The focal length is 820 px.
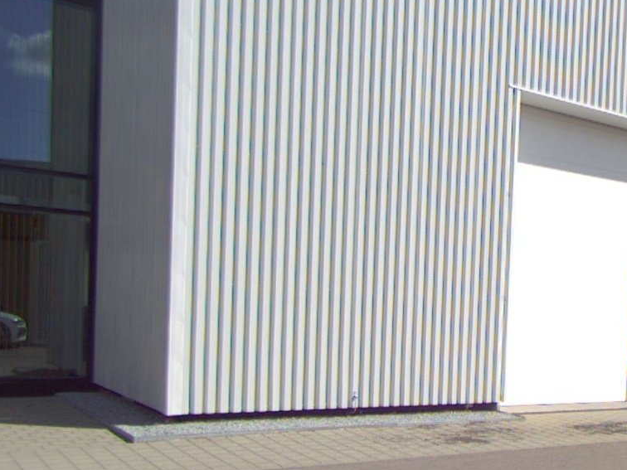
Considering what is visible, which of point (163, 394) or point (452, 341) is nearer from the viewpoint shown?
point (163, 394)

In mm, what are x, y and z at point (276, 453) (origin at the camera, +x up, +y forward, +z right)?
(-1980, 7767, -354)

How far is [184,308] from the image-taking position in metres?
9.27

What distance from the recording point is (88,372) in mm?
12536

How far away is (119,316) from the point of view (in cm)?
1107

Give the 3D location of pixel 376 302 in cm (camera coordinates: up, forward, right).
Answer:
(-81, 1029, 78)

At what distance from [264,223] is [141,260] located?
5.09 feet

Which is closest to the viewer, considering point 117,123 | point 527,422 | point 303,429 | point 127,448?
point 127,448

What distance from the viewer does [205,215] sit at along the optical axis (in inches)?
372

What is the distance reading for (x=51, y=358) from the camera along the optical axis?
15301 mm

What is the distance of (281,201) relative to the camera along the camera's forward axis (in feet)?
32.2

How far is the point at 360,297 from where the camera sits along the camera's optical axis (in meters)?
10.2

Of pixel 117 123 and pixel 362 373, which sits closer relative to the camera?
pixel 362 373

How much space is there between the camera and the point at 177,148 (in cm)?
931

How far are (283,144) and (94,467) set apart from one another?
4.26 metres

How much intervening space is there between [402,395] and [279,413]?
166cm

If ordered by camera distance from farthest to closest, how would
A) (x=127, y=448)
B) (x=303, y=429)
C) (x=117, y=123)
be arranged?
(x=117, y=123)
(x=303, y=429)
(x=127, y=448)

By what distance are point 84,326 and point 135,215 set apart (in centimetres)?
279

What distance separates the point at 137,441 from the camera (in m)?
8.25

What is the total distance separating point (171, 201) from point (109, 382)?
334cm

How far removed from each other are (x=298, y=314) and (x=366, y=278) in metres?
0.99

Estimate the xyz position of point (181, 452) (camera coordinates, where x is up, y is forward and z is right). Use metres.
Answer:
(-1.92, 7.70, -1.19)
